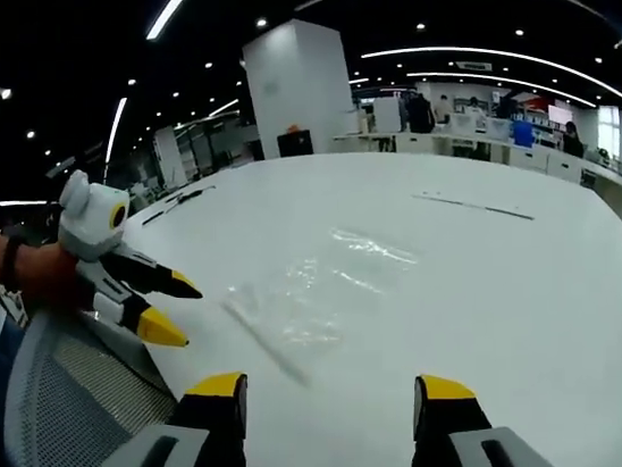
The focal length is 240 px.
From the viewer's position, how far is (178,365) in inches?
8.32

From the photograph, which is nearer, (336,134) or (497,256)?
(497,256)

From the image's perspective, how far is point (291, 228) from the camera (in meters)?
0.477

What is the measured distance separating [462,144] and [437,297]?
3.742 m

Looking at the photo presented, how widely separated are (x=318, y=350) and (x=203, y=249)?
36.6 cm

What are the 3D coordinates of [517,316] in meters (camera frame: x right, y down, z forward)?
(0.223, 0.083, 0.177)

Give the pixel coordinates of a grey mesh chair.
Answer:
[61,414]

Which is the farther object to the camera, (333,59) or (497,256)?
(333,59)

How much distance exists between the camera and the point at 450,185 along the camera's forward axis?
57.7 centimetres

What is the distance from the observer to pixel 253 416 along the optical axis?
0.502 feet

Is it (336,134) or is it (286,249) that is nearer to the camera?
(286,249)

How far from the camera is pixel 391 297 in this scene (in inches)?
10.05

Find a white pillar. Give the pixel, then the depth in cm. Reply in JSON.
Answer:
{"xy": [294, 90], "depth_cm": 222.1}

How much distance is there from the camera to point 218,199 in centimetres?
87.4

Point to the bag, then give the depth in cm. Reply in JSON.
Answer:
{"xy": [334, 283], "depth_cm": 29.9}

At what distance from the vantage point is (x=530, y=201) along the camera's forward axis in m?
0.422

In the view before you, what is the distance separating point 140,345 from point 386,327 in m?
0.322

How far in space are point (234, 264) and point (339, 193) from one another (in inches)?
13.93

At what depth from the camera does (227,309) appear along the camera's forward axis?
288 millimetres

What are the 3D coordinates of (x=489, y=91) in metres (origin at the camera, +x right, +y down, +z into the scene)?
(3.841, -3.372, 3.544)

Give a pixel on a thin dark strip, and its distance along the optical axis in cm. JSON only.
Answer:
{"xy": [504, 211], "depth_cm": 39.5}
